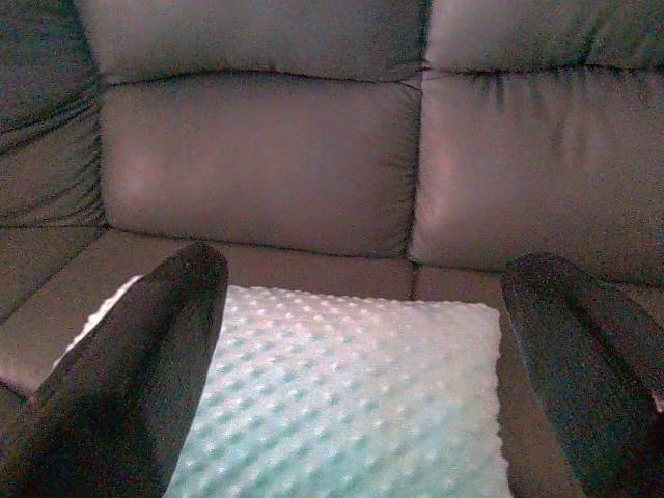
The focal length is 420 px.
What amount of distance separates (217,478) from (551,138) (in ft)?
1.732

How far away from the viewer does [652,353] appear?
0.062 metres

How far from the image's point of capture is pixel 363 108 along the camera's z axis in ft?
1.936

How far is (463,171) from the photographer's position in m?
0.569

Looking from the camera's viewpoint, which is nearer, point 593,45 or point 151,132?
point 593,45

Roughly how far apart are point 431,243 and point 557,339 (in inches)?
21.47

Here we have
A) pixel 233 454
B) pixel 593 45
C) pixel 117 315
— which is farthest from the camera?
pixel 593 45

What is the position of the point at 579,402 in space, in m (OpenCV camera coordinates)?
(0.043, 0.027, 0.073)

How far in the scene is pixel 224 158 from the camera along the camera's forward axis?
2.070 feet

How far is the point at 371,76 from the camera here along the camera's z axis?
58.0cm

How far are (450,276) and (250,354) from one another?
0.338m

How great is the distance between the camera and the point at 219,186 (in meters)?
0.640

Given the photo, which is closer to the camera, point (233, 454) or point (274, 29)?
point (233, 454)

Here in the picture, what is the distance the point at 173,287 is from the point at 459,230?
0.555m

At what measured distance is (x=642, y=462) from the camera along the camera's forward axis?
0.061 m

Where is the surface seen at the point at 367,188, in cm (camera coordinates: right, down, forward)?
(5.2, -8.5, 60.9)

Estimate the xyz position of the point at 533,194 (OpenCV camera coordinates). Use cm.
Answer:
(26.3, -6.9, 54.3)

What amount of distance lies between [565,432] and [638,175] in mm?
561

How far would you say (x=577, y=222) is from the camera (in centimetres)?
53.8

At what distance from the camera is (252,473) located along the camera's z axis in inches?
12.59

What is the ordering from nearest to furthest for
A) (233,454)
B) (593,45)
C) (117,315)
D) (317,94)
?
1. (117,315)
2. (233,454)
3. (593,45)
4. (317,94)

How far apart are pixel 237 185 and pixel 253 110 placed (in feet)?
0.369

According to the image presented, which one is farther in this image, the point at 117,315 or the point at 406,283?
the point at 406,283
